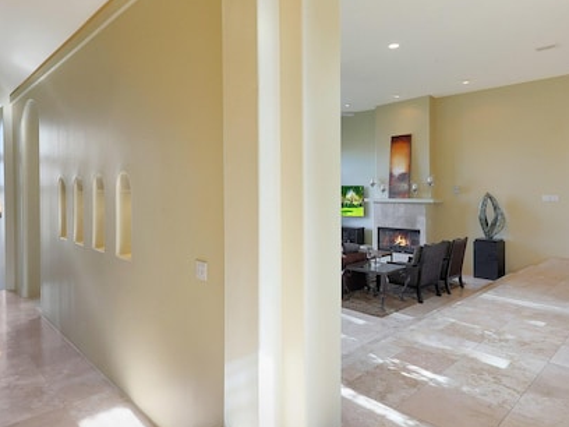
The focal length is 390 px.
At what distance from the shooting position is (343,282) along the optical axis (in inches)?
266

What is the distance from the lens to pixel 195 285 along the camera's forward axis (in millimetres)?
2738

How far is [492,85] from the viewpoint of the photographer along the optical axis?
7588mm

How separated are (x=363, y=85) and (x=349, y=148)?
3054mm

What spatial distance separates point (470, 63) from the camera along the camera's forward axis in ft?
20.0

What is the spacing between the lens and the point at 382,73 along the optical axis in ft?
21.6

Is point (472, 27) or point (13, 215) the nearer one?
point (472, 27)

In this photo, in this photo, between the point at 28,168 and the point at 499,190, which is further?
the point at 499,190

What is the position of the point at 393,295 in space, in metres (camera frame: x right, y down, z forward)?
(1.82, 1.36, 6.80)

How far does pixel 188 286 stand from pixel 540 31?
5105 millimetres

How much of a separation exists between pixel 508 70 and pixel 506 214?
2.72 m

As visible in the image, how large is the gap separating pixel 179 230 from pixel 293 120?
1.37 meters

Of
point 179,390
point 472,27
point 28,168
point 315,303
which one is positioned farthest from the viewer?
point 28,168

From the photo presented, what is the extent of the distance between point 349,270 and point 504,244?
3.46 meters

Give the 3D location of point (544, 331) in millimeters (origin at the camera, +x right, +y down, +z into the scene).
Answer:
(2277, 1026, 3646)

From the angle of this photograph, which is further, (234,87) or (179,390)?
(179,390)

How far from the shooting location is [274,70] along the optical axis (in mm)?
1946

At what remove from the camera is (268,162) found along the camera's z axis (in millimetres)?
1947

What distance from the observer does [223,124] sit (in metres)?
2.17

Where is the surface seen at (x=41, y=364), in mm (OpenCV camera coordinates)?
(-2758, 1702, 4401)

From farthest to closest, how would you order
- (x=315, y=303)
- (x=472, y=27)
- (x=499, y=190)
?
(x=499, y=190) → (x=472, y=27) → (x=315, y=303)

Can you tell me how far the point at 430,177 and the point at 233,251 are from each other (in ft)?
23.5

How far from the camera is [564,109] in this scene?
22.8 feet
